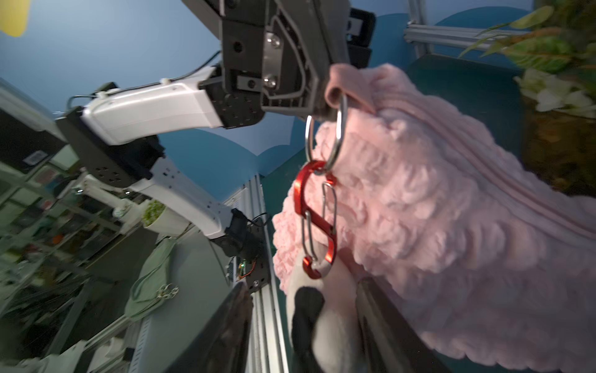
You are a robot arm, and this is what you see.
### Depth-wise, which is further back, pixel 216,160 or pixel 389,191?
Pixel 216,160.

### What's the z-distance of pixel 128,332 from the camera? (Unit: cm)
69.8cm.

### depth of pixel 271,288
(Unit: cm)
50.4cm.

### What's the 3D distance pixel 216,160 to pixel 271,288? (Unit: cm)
50.1cm.

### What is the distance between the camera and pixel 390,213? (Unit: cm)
8.5cm.

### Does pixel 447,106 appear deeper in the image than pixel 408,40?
No.

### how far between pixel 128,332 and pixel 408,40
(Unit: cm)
130.9cm.

